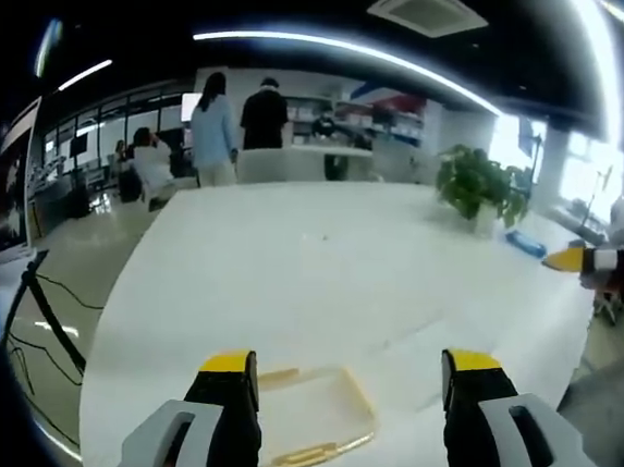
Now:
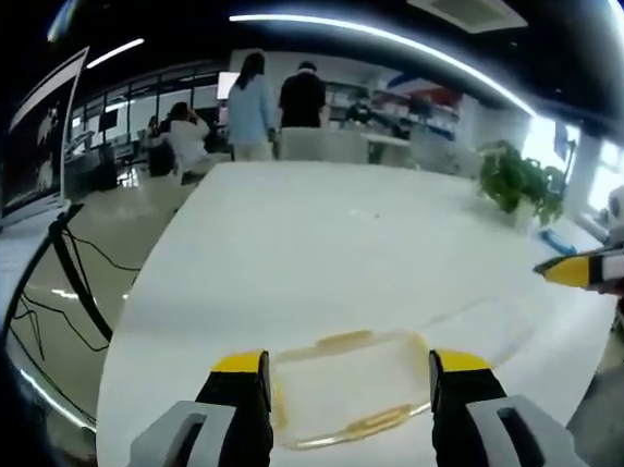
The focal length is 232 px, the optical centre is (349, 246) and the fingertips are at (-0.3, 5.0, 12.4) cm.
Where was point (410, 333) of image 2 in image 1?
[341, 368]
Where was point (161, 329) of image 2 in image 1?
[130, 364]
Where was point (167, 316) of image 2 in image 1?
[132, 350]
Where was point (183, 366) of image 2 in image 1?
[155, 396]
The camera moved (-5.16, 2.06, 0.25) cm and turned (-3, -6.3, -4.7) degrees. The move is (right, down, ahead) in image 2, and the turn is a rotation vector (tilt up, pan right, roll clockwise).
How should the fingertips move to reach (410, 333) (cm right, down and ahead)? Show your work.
Same point in image 1: (341, 368)
Lens distortion: too large to triangulate
Estimated depth ≈ 27.2 cm
Right of the camera ≈ 7.7 cm
Down from the camera ≈ 11.1 cm
From the fingertips = (right, down, depth) − fingertips = (7.7, 11.1, 27.2) − (-0.3, 5.0, 12.4) = (8.0, 6.1, 14.8) cm
Would the fingertips close on that exact spot? no
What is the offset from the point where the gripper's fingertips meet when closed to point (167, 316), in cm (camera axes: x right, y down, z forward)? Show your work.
Same point in image 1: (132, 350)
Lens distortion: too large to triangulate
Estimated depth ≈ 22.5 cm
Right of the camera ≈ -24.1 cm
Down from the camera ≈ 9.2 cm
From the fingertips = (right, down, depth) − fingertips = (-24.1, 9.2, 22.5) − (-0.3, 5.0, 12.4) = (-23.8, 4.2, 10.1) cm
Would the fingertips close on that exact spot? no
